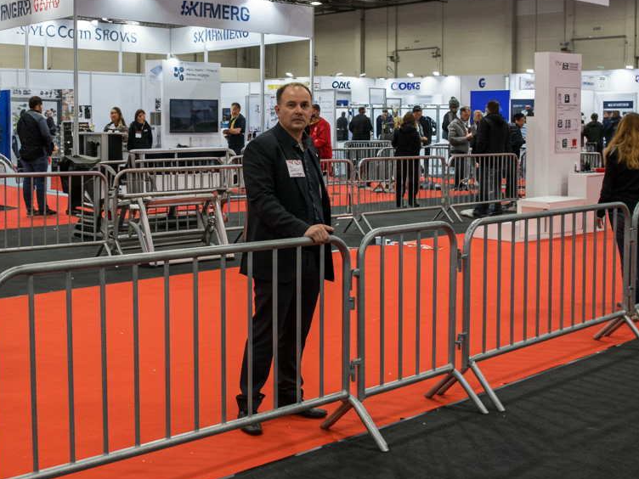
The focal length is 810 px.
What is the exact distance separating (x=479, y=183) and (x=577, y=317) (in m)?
5.86

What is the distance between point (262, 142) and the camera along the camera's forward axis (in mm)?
4076

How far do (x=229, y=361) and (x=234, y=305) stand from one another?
1.59 m

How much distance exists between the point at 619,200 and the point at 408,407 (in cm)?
294

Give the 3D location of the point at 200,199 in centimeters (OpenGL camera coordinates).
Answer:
(-129, 43, -859)

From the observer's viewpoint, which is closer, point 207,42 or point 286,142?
point 286,142

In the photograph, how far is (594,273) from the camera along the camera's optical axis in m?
5.57

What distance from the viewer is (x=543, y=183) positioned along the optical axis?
39.6 ft

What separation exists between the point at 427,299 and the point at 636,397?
260cm

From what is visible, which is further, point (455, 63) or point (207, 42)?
point (455, 63)

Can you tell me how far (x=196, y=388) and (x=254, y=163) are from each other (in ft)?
3.88

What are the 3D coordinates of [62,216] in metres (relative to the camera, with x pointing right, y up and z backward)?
(-4.30, 0.37, -13.23)

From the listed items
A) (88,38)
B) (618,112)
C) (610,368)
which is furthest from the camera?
(618,112)

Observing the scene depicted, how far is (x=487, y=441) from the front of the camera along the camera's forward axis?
417 cm

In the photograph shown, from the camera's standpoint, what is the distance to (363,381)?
14.0ft

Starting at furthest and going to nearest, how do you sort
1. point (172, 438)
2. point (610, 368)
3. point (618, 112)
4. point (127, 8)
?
1. point (618, 112)
2. point (127, 8)
3. point (610, 368)
4. point (172, 438)

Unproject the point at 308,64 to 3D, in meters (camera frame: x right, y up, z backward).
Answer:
(-0.51, 7.81, -35.49)

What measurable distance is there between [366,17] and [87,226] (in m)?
25.9

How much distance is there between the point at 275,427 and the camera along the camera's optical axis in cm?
431

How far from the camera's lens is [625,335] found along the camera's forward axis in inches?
250

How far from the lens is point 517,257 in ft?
32.3

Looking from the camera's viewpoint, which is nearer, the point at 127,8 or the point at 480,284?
the point at 480,284

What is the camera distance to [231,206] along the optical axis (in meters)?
15.1
